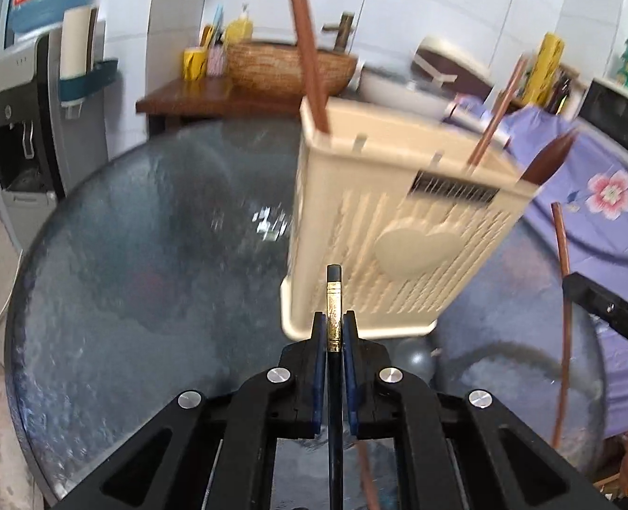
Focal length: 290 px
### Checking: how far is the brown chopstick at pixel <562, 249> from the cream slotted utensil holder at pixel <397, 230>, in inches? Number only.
4.6

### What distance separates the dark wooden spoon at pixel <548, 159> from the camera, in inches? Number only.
4.6

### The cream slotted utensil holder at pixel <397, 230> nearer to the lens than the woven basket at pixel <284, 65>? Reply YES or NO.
YES

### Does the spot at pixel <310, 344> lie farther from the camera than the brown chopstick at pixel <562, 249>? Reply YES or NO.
NO

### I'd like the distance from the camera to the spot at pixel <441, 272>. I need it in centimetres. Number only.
17.6

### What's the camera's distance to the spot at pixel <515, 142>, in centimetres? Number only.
64.9

